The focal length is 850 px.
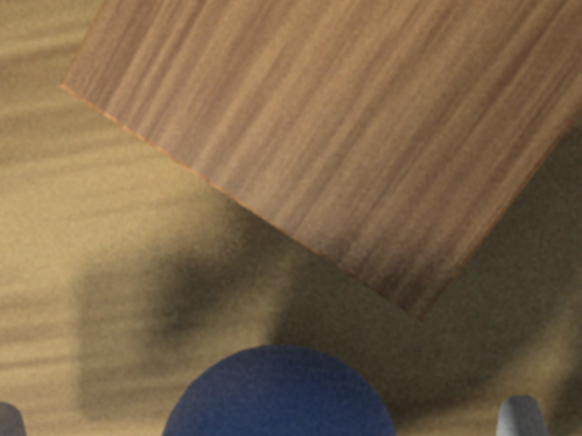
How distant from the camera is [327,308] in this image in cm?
15.1

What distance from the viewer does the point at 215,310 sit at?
15.5 cm

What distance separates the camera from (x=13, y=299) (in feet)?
0.530

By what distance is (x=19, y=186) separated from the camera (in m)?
0.155

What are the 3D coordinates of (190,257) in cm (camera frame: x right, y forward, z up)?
(-1.8, 15.3, -0.7)

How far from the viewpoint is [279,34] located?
0.105 meters

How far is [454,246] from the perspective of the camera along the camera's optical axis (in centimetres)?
10.9

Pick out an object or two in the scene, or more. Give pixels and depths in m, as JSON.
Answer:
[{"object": "block", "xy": [400, 15], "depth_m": 0.102}]

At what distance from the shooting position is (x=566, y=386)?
14.8 centimetres

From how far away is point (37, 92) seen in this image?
14.9 cm
